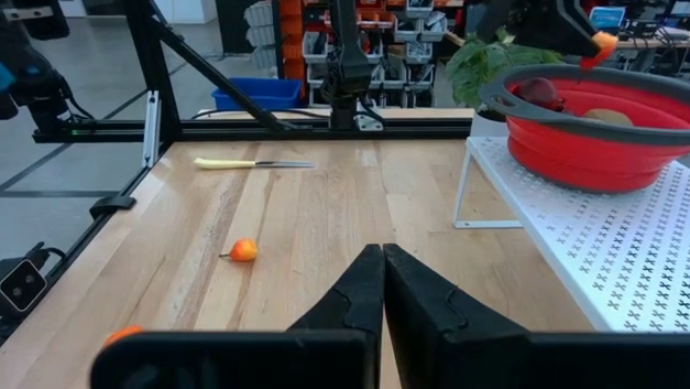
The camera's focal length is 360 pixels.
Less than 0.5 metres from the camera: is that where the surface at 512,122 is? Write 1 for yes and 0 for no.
1
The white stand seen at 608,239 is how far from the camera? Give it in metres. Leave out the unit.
0.285
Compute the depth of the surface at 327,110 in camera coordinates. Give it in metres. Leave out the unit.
0.843
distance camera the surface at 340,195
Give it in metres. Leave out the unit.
0.579
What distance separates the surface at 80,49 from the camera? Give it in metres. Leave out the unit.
4.337
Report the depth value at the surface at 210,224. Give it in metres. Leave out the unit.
0.514
